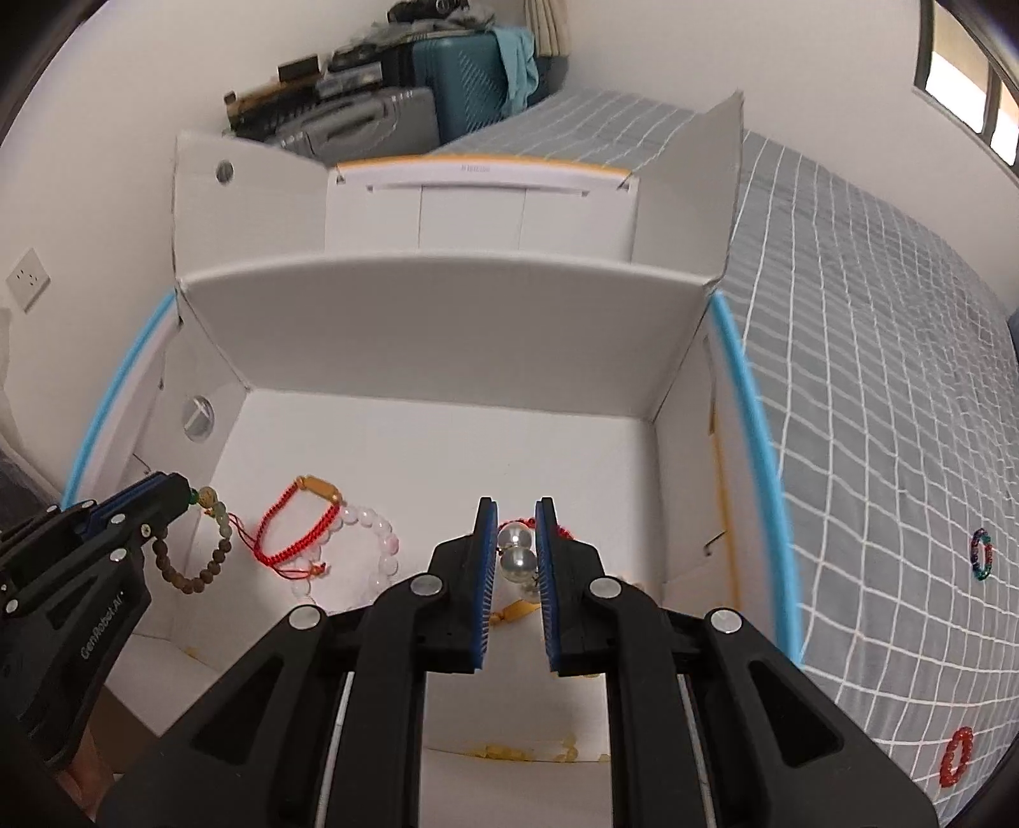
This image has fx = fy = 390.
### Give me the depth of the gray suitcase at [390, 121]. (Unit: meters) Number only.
0.565

